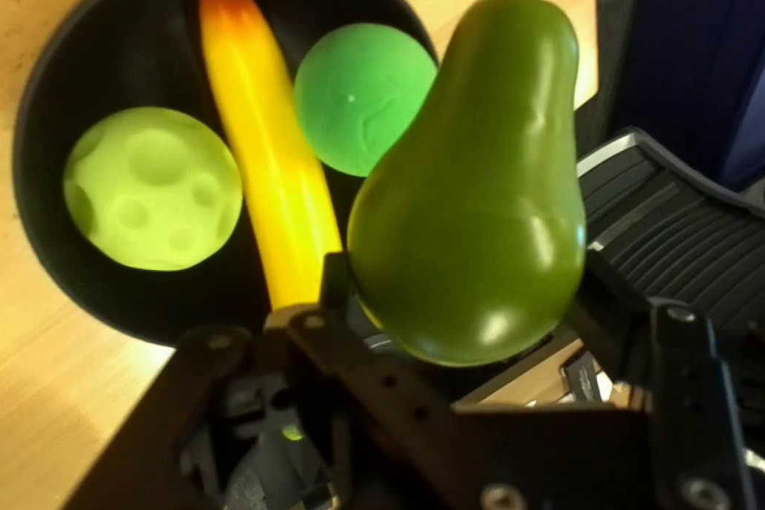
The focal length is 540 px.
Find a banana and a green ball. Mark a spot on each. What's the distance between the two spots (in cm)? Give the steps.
Banana: at (281, 161), depth ≈ 22.5 cm
Green ball: at (357, 95), depth ≈ 20.5 cm
Gap across the image ≈ 3.9 cm
Depth gap = 22.5 − 20.5 = 2.0 cm
Total distance = √(gap across the image² + depth gap²) = √(3.9² + 2.0²) = 4.4 cm
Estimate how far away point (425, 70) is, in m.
0.218
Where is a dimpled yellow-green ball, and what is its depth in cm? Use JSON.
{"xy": [152, 192], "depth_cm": 19.2}
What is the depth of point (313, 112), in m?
0.213
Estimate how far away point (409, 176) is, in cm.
13.5
